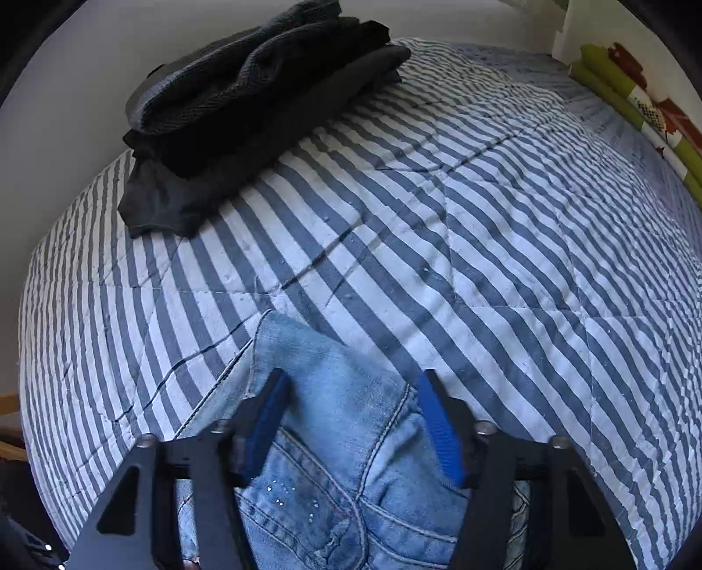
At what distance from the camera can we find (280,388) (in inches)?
4.19

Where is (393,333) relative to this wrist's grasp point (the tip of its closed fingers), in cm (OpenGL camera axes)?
(2.1, 2.1, -1.0)

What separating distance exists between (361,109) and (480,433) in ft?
0.95

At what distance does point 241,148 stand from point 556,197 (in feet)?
0.87

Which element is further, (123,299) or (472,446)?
(123,299)

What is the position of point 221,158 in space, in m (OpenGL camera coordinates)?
(-0.100, 0.112, -0.171)

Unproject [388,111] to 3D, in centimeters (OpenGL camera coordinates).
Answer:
(3.8, 19.7, -22.8)

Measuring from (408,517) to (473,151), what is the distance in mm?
270

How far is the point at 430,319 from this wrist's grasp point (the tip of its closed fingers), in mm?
51

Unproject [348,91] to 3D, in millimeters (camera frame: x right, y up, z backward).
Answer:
(-3, 199, -198)

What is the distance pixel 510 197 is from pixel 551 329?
0.349ft

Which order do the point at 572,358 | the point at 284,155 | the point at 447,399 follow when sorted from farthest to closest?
the point at 284,155 > the point at 572,358 > the point at 447,399

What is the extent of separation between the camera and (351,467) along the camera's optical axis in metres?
0.11

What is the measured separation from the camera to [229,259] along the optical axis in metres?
0.16

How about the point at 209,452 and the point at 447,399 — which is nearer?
the point at 209,452

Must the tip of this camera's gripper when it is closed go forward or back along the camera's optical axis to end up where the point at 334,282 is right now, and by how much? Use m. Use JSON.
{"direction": "forward", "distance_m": 0.023}

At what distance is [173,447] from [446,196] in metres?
0.21

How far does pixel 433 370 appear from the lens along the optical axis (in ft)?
0.37

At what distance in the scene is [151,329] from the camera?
14.9 centimetres

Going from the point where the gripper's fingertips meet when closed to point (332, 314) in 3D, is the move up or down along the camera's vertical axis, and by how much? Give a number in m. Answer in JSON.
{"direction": "up", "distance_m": 0.031}

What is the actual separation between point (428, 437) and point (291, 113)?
0.25 metres

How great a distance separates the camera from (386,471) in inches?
4.18

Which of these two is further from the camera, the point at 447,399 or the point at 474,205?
the point at 474,205

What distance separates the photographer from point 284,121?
182 millimetres

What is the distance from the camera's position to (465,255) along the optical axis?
0.507 ft

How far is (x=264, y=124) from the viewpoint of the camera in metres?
0.17

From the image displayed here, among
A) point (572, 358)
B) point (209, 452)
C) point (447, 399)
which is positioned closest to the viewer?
point (209, 452)
